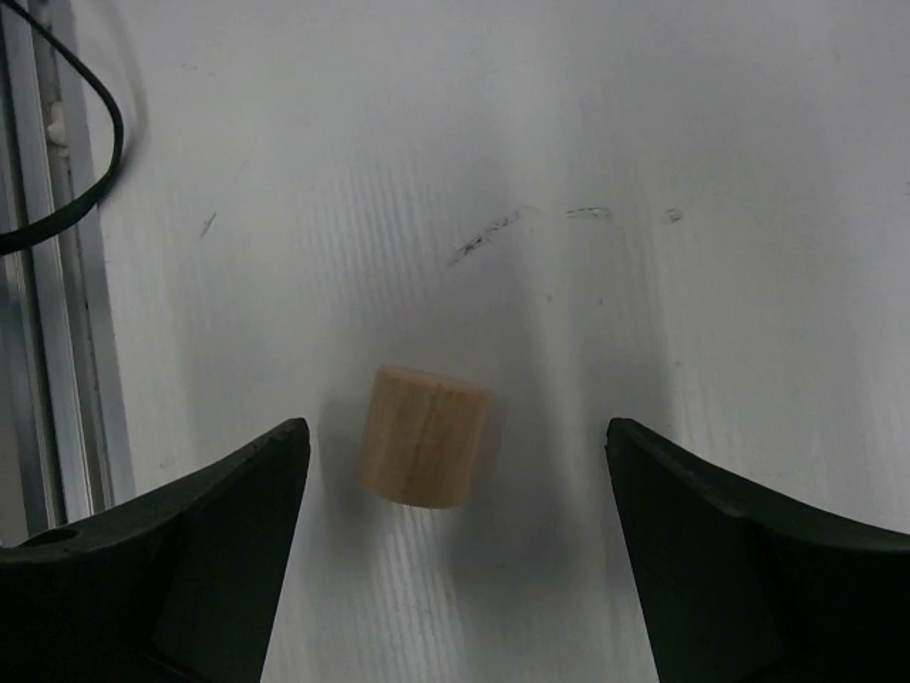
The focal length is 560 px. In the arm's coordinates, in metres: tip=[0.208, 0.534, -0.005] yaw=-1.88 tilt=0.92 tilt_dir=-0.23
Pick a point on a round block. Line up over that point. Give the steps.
Round block: at (427, 437)
Going straight down, the gripper lands at: (461, 417)
Gap right in the image ≈ -0.007 m
Gap up in the image ≈ -0.004 m
Image right, in the arm's axes = (cos(yaw), sin(yaw)) = (cos(-1.88), sin(-1.88)) = (-0.304, -0.953)
Image up, in the arm's axes = (-sin(yaw), cos(yaw)) = (0.953, -0.304)
Move = gap right × image right + gap up × image up = -0.007 × (-0.304, -0.953) + (-0.004) × (0.953, -0.304) = (-0.002, 0.008) m
Goal = tip + move = (0.208, 0.534) + (-0.002, 0.008) = (0.206, 0.542) m
Length of the move = √((-0.002)² + 0.008²) = 0.008 m
Lined up before the move (within 0.02 m)? 0.008 < 0.02, so yes
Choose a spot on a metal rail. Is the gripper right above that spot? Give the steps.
Metal rail: at (43, 285)
Going straight down, the gripper lands at: (461, 417)
Gap right in the image ≈ -0.130 m
Gap up in the image ≈ 0.039 m
Image right, in the arm's axes = (cos(yaw), sin(yaw)) = (cos(-1.88), sin(-1.88)) = (-0.304, -0.953)
Image up, in the arm's axes = (-sin(yaw), cos(yaw)) = (0.953, -0.304)
Move = gap right × image right + gap up × image up = -0.130 × (-0.304, -0.953) + 0.039 × (0.953, -0.304) = (0.077, 0.112) m
Goal = tip + move = (0.208, 0.534) + (0.077, 0.112) = (0.285, 0.646) m
Length of the move = √(0.077² + 0.112²) = 0.136 m
Lined up (within 0.02 m)? 0.136 ≥ 0.02, so no
